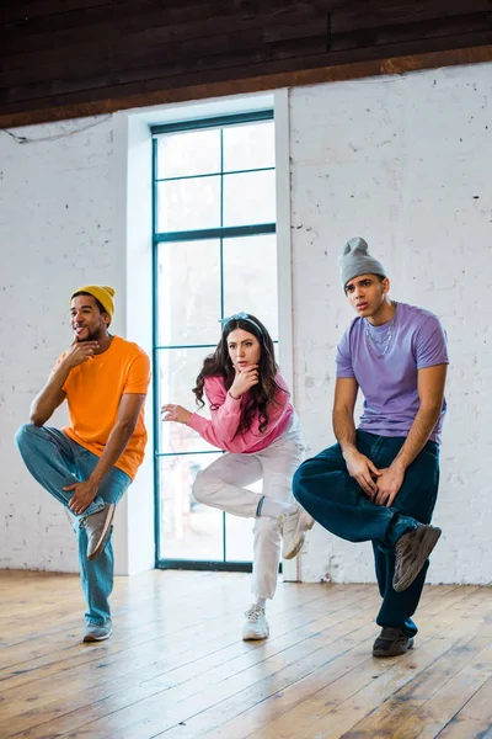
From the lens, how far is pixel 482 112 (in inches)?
185

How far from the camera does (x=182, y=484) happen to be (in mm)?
5465

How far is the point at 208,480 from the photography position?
3.70 m

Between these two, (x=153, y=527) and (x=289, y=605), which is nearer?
(x=289, y=605)

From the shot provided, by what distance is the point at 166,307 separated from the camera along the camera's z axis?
5.56 metres

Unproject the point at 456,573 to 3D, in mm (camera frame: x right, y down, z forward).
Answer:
(1078, 1041, 4621)

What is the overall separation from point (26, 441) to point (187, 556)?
205 centimetres

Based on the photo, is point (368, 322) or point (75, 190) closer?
point (368, 322)

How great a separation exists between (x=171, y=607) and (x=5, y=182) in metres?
3.00

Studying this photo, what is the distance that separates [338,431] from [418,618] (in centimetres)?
93

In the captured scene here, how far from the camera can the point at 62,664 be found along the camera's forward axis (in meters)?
3.10

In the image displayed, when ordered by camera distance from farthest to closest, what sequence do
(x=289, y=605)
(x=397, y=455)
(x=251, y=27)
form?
1. (x=251, y=27)
2. (x=289, y=605)
3. (x=397, y=455)

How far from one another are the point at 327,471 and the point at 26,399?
2742mm

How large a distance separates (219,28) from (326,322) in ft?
6.01

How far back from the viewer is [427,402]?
319 cm

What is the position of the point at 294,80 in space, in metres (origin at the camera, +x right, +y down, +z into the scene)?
(0.27, -1.60, 5.02)

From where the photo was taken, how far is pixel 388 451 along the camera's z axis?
3303 mm

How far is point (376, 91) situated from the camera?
490 cm

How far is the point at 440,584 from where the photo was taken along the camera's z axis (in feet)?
15.2

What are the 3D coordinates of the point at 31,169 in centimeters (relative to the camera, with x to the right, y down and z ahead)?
(-134, -125, 564)

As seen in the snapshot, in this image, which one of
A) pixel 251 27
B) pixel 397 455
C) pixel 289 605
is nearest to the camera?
pixel 397 455

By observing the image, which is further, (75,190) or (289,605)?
(75,190)

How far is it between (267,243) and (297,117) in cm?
74
